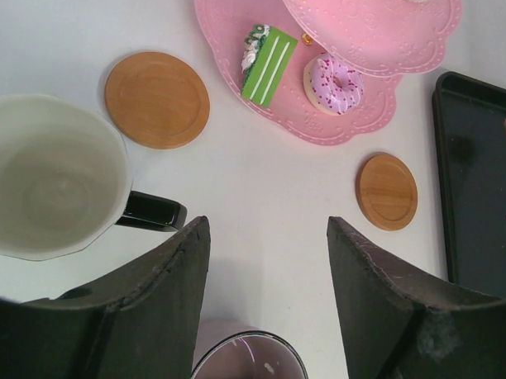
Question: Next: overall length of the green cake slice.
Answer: 6.9 centimetres.

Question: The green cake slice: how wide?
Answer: 2.8 centimetres.

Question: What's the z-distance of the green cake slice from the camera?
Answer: 33.3 centimetres.

